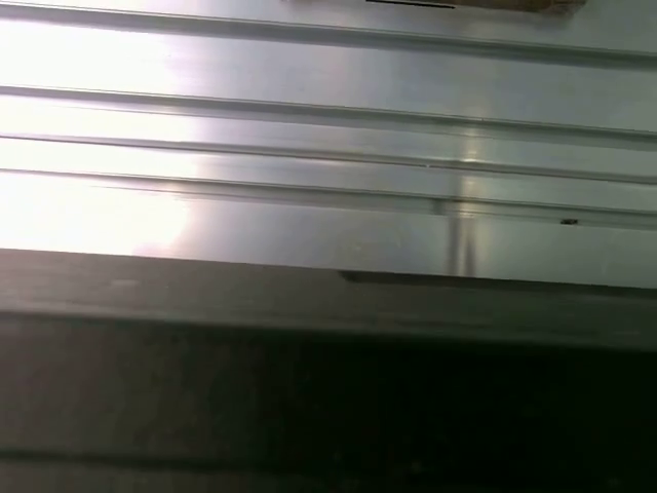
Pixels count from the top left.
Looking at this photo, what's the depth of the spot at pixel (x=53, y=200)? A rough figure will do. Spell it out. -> eight inches
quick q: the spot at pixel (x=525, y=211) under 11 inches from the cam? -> yes
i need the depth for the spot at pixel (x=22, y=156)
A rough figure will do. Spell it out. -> eight inches
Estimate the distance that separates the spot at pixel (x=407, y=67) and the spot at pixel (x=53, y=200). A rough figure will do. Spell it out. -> seven inches
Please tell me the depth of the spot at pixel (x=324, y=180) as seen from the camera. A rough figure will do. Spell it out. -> eight inches
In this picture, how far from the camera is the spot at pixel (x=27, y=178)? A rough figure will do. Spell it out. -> eight inches
